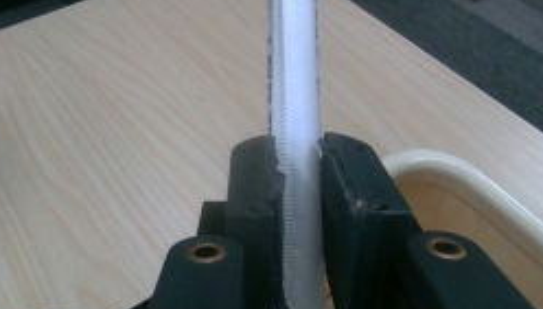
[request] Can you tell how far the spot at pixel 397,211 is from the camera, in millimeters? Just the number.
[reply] 74
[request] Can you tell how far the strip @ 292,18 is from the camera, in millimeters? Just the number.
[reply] 111
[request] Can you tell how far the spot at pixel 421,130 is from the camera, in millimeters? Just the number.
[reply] 383
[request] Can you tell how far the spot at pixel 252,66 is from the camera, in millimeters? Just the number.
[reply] 415
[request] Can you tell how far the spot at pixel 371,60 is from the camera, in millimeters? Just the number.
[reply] 430
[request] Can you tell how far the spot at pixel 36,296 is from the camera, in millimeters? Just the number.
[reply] 283
